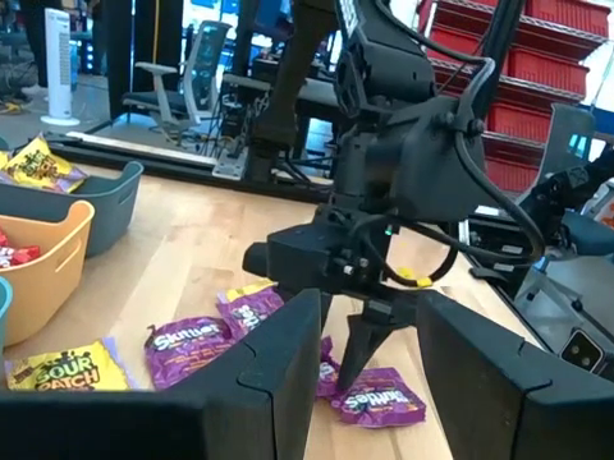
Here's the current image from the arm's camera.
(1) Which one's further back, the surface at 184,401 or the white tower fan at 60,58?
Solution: white tower fan at 60,58
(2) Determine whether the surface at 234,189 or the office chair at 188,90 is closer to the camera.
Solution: surface at 234,189
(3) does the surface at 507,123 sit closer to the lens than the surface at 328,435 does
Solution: nope
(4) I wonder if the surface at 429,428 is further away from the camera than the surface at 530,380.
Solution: yep
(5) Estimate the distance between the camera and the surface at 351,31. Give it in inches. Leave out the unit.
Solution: 13.5
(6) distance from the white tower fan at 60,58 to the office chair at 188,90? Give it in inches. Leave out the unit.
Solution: 50.2
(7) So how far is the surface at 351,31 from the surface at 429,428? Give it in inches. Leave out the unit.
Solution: 13.3
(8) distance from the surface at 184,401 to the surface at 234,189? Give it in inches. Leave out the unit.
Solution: 29.1
